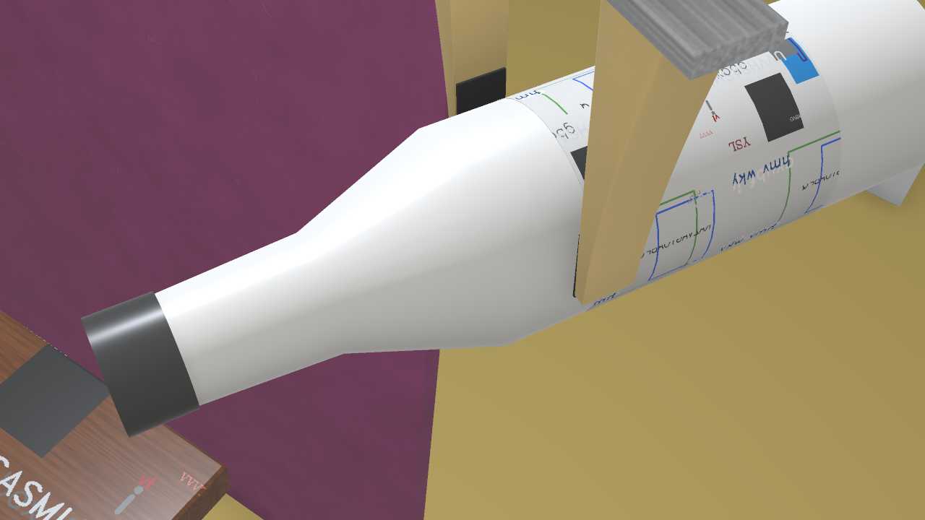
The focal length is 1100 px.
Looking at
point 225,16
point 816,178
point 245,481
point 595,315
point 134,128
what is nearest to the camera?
point 816,178

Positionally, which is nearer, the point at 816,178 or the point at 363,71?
the point at 816,178

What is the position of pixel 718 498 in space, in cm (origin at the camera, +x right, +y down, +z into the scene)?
(31.9, 29.7, 137.1)

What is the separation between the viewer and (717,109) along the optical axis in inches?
10.82

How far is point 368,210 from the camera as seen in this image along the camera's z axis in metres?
0.260

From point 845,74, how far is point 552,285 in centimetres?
9.8

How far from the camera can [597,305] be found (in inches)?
11.21

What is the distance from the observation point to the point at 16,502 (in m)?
0.621

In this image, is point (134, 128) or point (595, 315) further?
point (595, 315)

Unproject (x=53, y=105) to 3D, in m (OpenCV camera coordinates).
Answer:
(-0.345, -0.131, 0.928)

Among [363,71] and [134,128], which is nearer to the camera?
[363,71]

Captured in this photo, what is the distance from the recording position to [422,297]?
0.845 ft

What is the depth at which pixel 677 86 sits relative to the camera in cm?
20.4

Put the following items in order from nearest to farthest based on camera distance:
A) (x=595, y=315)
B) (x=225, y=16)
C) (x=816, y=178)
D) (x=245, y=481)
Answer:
(x=816, y=178) → (x=225, y=16) → (x=245, y=481) → (x=595, y=315)

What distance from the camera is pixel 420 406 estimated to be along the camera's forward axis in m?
0.894

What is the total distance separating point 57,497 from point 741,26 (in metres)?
0.548

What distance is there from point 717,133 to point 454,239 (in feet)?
0.239

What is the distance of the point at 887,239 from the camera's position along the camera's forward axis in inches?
65.66

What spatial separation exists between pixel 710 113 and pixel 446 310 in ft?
0.270

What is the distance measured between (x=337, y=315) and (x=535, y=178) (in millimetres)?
56

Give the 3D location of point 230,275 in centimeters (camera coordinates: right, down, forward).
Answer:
(-5.4, 0.4, 25.6)

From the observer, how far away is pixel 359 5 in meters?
0.624

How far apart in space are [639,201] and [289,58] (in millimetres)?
492
